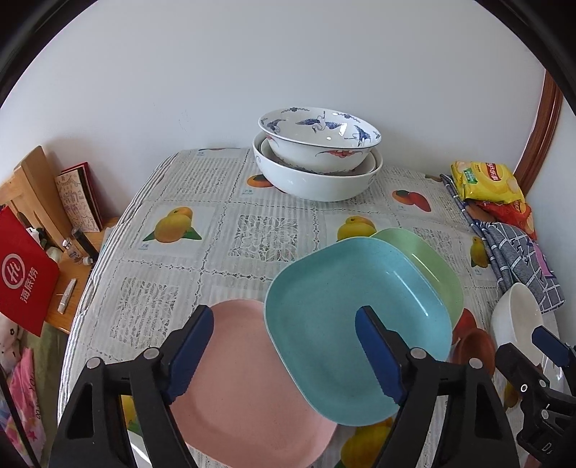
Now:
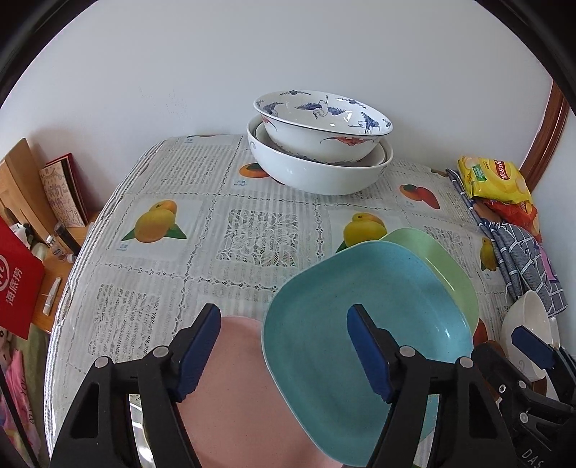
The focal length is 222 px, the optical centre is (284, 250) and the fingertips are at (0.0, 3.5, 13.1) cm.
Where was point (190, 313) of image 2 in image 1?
[204, 301]
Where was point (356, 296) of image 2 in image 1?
[344, 283]
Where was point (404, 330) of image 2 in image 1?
[387, 312]
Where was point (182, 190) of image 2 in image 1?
[197, 198]
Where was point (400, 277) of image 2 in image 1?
[384, 268]
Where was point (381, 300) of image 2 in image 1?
[366, 287]
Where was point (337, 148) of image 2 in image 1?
[330, 160]
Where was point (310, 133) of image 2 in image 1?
[307, 148]
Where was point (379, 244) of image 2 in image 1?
[364, 240]
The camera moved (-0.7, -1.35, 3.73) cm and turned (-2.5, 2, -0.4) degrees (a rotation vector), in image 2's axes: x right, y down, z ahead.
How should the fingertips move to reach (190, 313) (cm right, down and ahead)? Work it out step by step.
Same point in image 1: (204, 301)
Lens distortion: too large to triangulate
Depth by eye ≈ 17.6 cm
Right of the camera ≈ -8.2 cm
Down from the camera ≈ 5.5 cm
Offset = (right, down, depth) − fingertips = (-8.2, 5.5, 17.6) − (0.0, 3.5, 13.1) = (-8.2, 2.0, 4.5) cm
Between the fingers? no
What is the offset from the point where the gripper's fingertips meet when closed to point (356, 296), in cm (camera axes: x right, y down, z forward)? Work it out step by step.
Same point in image 1: (344, 283)
Lens distortion: small
With the camera's turn undone = (344, 283) rotated by (2.5, -2, 0.4) degrees = (335, 273)
Disparity in y = 273 − 296 = -23 px
Pixels from centre = 273 − 250 = 23 px
Depth = (focal length × move down − pixels from centre × move ahead) ÷ disparity = (222 × (-1.35) − 23 × 3.73) ÷ (-23) = (-299.7 − 85.79) ÷ (-23) = -385.49 ÷ (-23) = 16.8 cm
Right of the camera ≈ 5.8 cm
Down from the camera ≈ 3.6 cm
Offset = (right, down, depth) − fingertips = (5.8, 3.6, 16.8) − (0.0, 3.5, 13.1) = (5.8, 0.1, 3.7) cm
Between the fingers? no
